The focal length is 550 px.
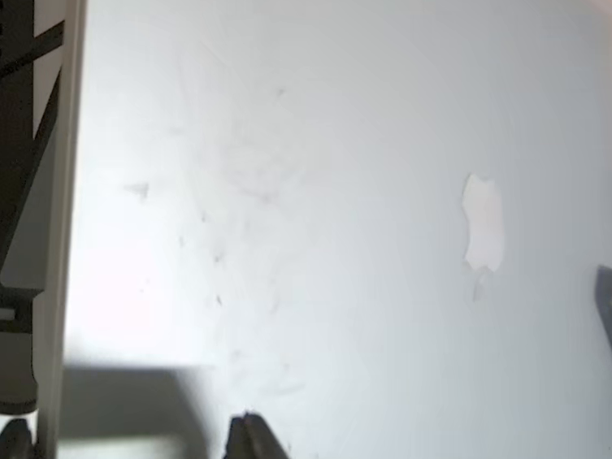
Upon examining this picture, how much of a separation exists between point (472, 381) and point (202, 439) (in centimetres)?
10.1

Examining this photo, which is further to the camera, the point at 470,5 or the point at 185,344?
the point at 470,5

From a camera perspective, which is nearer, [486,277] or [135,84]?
[135,84]

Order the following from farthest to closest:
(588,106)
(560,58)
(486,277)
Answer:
1. (588,106)
2. (560,58)
3. (486,277)

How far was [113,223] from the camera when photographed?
0.089 meters

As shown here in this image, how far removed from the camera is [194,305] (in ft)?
0.338

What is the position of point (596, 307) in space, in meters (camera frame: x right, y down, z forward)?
(0.110, 0.026, 0.274)

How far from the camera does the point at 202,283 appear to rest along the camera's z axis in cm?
10.4

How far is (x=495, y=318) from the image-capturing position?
0.647 feet

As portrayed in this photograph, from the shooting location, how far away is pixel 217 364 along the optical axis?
0.351 ft

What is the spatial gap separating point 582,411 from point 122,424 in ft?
0.686

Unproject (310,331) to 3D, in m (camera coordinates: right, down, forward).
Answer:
(-0.001, 0.020, 0.127)

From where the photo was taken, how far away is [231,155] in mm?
110

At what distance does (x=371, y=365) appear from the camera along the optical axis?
0.475 feet

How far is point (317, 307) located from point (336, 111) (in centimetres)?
4.3

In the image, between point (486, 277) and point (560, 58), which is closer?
point (486, 277)

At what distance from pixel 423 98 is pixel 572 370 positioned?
128 mm

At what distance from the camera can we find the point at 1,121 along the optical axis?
0.217 meters

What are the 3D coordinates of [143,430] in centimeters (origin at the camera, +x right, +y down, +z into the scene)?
(-2.8, 3.1, 9.4)

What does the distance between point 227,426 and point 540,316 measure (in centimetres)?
14.7

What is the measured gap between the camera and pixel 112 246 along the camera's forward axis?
89 millimetres

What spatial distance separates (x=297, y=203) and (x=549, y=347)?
138mm

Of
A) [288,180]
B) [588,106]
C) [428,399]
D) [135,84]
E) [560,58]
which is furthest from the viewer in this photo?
[588,106]
